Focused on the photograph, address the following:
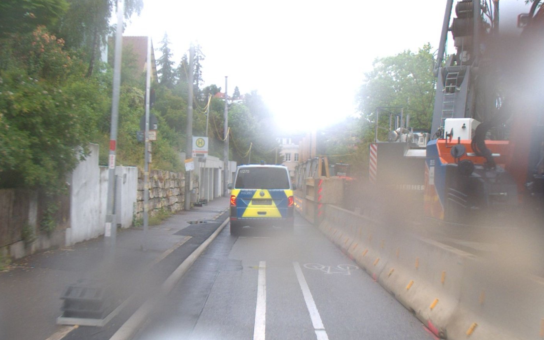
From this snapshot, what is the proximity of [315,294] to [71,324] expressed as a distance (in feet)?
11.3

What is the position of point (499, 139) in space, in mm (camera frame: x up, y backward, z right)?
(424, -9402, 3345)

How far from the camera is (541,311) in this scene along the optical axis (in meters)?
4.81

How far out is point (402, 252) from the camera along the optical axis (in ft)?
29.8

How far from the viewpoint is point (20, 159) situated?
29.1ft

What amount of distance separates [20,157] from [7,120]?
703 mm

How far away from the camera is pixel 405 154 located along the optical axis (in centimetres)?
1926

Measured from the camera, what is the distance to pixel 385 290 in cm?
885

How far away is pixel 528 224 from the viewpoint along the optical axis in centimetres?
837

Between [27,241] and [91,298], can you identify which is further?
[27,241]

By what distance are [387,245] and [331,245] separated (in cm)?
435

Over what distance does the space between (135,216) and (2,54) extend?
5825 mm

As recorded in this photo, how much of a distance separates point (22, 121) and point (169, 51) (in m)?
67.6

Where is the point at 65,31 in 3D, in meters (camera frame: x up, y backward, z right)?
(6.25, -29.44, -9.80)

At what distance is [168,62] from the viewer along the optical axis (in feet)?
246

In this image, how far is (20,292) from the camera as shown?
744cm

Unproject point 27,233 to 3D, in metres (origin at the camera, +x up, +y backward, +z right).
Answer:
(-0.96, -9.73, -3.85)

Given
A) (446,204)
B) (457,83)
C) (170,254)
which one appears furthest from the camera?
(457,83)

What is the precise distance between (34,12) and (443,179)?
6692 mm

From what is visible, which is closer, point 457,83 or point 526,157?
point 526,157

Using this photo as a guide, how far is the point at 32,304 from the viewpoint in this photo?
6.77 m

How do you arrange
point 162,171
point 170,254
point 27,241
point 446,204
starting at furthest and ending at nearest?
point 162,171 > point 170,254 > point 27,241 > point 446,204

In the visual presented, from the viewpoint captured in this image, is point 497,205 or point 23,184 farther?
point 23,184
